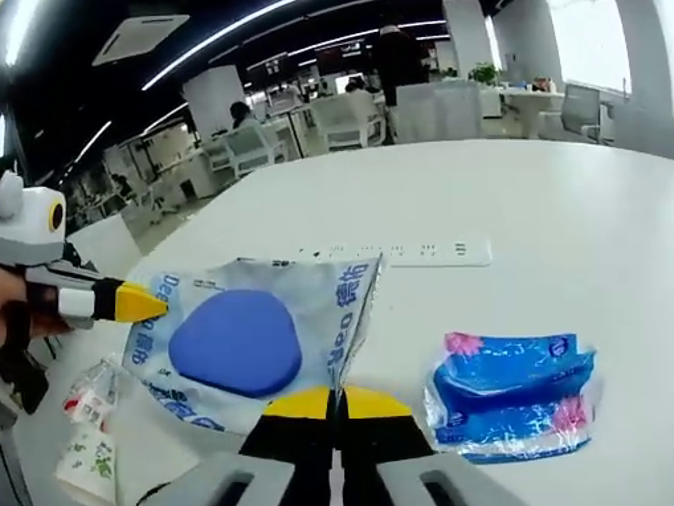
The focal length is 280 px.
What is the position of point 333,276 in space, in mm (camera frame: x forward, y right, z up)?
(161, -2, -13)

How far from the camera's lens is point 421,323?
0.251 meters

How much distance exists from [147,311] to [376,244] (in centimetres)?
29.3

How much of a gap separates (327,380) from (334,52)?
344.3 centimetres

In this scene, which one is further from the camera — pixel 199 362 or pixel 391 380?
pixel 391 380

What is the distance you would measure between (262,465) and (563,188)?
1.900ft

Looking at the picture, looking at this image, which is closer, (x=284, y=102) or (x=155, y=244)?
(x=155, y=244)

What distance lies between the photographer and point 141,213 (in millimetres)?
3748

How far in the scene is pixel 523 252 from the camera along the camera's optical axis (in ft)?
0.949

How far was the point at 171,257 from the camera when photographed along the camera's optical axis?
0.544 meters

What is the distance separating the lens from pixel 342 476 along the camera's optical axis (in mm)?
149

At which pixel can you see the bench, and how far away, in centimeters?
[554,231], 30.2 centimeters

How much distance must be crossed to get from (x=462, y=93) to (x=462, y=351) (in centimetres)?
136.7

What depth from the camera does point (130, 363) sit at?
0.568 feet

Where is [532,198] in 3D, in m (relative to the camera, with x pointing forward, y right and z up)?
(0.383, 0.332, 0.096)

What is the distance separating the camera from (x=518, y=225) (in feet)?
1.092

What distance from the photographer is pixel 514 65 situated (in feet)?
11.482

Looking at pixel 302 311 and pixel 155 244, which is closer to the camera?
pixel 302 311
